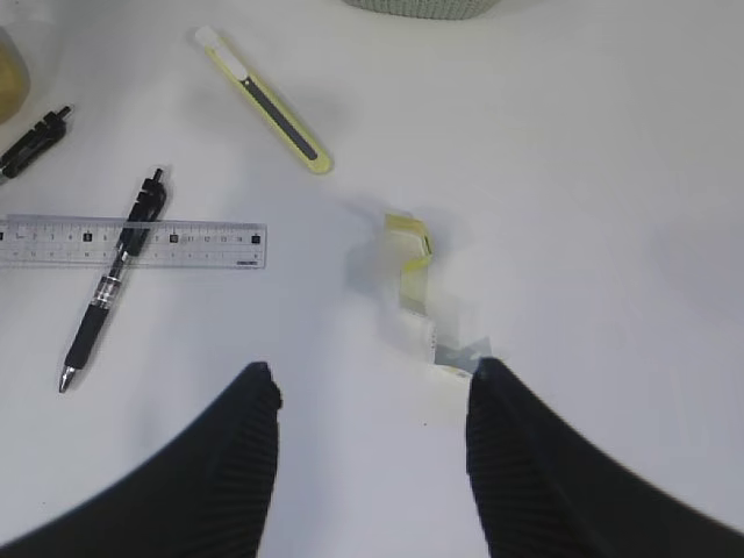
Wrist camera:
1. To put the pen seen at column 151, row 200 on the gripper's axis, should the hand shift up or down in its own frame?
Down.
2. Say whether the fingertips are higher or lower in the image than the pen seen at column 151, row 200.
Lower.
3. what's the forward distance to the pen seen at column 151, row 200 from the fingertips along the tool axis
24.8 cm.
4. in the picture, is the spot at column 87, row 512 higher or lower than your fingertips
Lower.
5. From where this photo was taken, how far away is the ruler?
34.6 cm.
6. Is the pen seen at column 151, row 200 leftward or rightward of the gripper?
Left.
